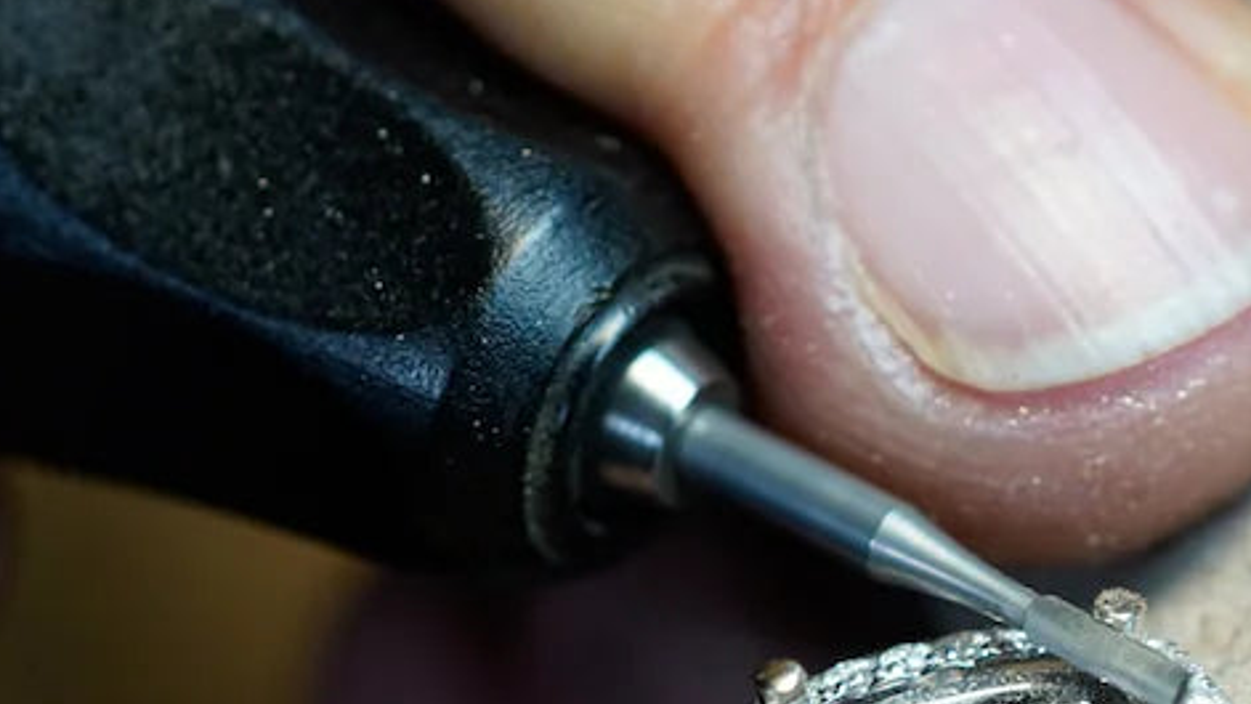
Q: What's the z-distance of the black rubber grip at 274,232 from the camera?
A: 0.121 m
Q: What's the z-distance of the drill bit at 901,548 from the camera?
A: 0.117 m
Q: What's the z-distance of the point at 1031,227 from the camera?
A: 0.126 m
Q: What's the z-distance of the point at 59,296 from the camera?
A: 0.126 m
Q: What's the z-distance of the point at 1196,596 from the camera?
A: 0.125 m
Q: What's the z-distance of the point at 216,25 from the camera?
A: 0.126 m
